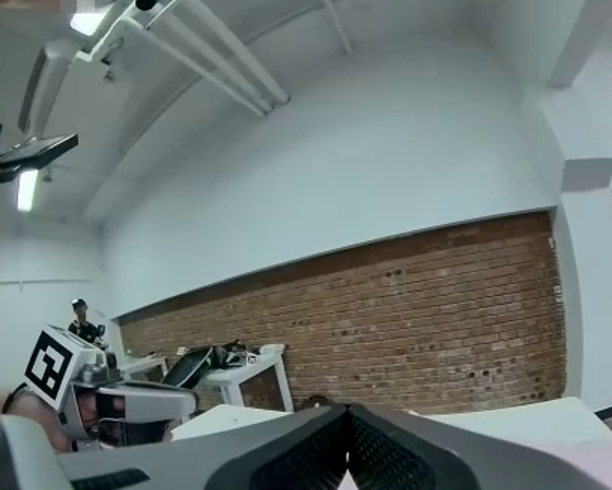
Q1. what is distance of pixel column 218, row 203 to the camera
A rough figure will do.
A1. The depth of pixel column 218, row 203 is 2.06 m.

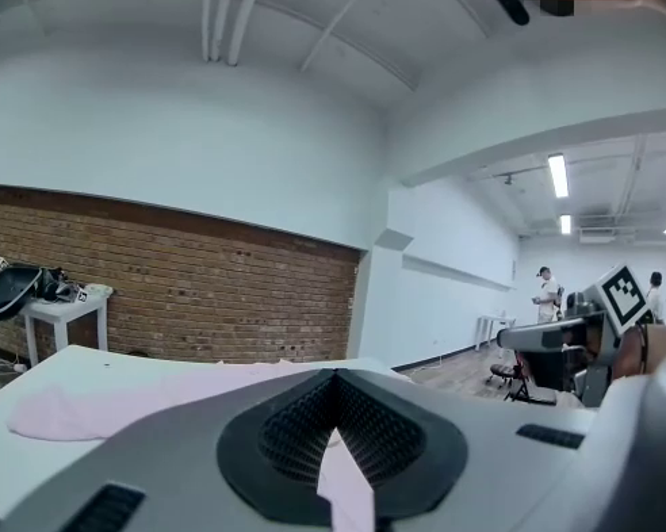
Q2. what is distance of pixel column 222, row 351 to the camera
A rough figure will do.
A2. The depth of pixel column 222, row 351 is 1.40 m.

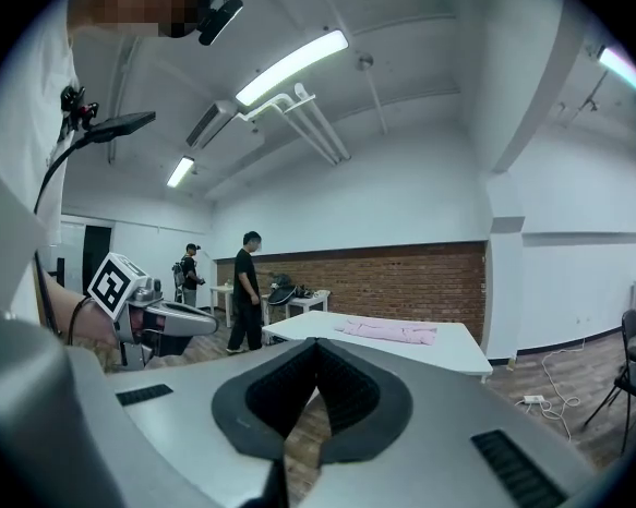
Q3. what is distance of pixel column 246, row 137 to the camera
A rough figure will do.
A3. The depth of pixel column 246, row 137 is 1.74 m.

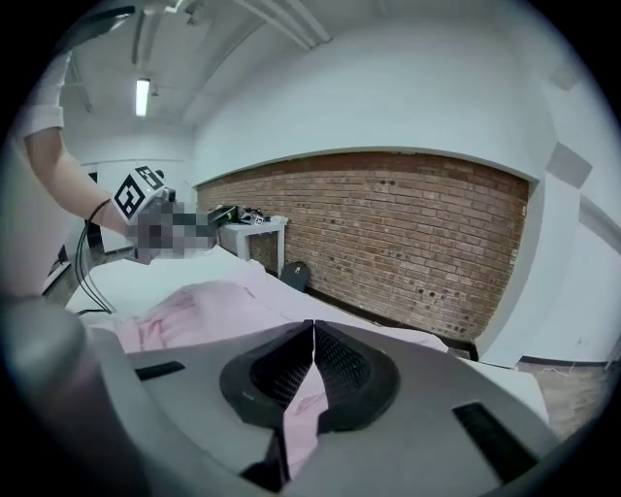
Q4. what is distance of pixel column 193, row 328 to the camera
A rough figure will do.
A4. The depth of pixel column 193, row 328 is 0.19 m.

